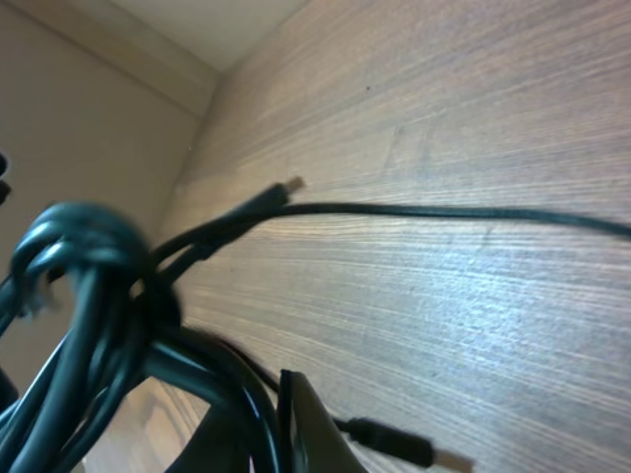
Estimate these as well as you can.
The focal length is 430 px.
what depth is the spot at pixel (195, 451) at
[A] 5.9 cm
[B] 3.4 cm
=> [A]
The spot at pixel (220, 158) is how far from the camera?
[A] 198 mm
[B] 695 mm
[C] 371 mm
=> [B]
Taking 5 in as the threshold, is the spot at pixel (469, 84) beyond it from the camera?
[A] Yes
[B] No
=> [A]
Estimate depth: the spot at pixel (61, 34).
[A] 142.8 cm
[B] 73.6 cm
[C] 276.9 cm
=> [B]
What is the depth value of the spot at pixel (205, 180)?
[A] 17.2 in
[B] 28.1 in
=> [B]
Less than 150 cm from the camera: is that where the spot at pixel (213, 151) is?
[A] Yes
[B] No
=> [A]
